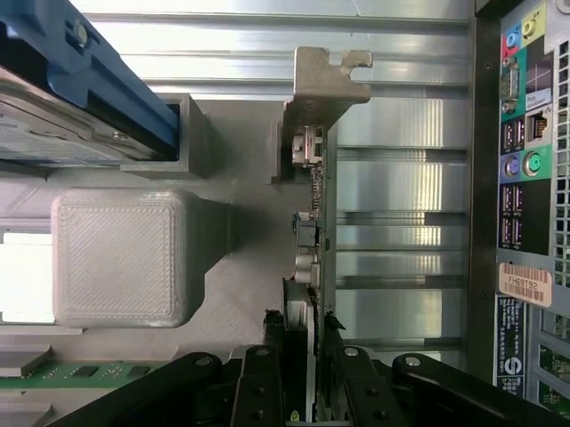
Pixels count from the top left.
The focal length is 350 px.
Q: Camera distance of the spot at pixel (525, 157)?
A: 17.9 centimeters.
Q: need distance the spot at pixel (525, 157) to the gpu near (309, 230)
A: 12.8 centimeters.
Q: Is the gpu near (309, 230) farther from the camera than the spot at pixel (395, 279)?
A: No.
